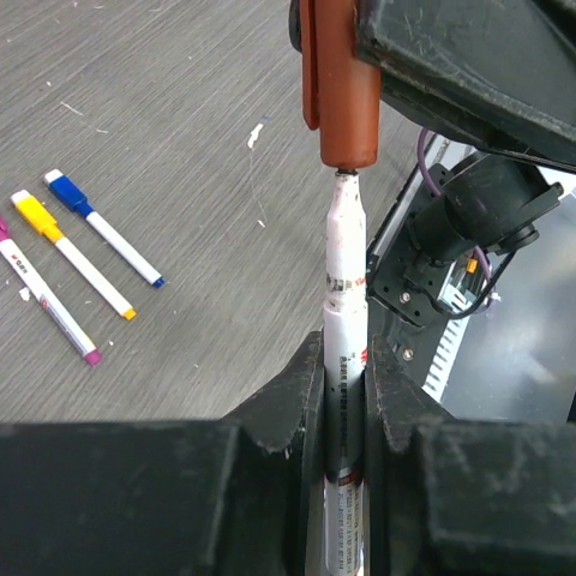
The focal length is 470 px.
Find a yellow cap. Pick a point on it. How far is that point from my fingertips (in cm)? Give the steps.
Where the fingertips would meet: pixel (341, 343), depth: about 14.9 cm
Yellow cap: pixel (29, 207), depth: about 31.8 cm
Ahead = object depth - fingertip depth = 31.8 - 14.9 = 16.9 cm
Right of the fingertips: about -21.6 cm
Down from the fingertips: about -7.4 cm
Distance = sqrt(ahead^2 + right^2 + down^2) = sqrt(16.9^2 + (-21.6)^2 + (-7.4)^2) = 28.4 cm
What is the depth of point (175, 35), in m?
0.434
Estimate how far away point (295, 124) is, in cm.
47.2
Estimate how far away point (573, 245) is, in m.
0.649
